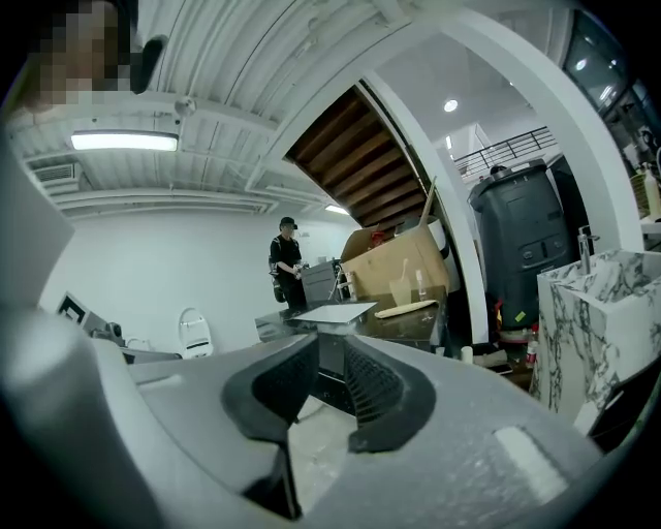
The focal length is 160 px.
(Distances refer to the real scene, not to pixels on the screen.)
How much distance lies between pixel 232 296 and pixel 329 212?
10.248 ft

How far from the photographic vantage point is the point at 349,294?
1.371 meters

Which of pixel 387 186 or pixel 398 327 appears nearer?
pixel 398 327

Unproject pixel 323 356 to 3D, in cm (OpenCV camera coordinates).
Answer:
(-2.5, 32.5, 48.0)

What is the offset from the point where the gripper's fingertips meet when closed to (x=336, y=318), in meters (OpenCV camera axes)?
(0.027, 0.179, 0.497)

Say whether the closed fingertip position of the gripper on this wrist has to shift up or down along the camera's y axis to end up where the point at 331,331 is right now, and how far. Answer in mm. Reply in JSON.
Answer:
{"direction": "down", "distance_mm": 171}

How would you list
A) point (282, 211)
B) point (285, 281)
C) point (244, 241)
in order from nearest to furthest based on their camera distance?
point (285, 281)
point (244, 241)
point (282, 211)

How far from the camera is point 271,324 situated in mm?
763

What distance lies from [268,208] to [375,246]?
93.08 inches

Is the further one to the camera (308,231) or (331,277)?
(308,231)

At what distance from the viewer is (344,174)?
2028 millimetres

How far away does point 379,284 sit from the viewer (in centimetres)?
84.5

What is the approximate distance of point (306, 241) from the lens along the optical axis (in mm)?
3439

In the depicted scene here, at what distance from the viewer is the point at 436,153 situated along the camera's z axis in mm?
710

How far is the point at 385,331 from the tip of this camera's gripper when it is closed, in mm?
330

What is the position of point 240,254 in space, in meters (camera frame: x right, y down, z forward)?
(-1.514, -0.107, 2.379)

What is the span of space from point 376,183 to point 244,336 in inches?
119.01

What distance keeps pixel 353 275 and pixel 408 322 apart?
0.577m

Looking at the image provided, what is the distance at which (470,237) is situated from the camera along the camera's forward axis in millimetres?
666

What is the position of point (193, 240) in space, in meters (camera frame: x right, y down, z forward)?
(-2.088, -0.318, 1.906)

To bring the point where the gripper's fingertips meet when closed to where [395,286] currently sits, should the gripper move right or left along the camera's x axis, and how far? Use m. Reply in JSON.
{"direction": "right", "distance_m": 0.241}

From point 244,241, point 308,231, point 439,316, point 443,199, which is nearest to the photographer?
point 439,316

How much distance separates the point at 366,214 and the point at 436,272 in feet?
6.701

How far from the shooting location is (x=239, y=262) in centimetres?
233.5

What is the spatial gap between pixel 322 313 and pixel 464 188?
6.469ft

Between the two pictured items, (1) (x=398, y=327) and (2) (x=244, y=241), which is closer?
(1) (x=398, y=327)

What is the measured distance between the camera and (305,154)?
1832 millimetres
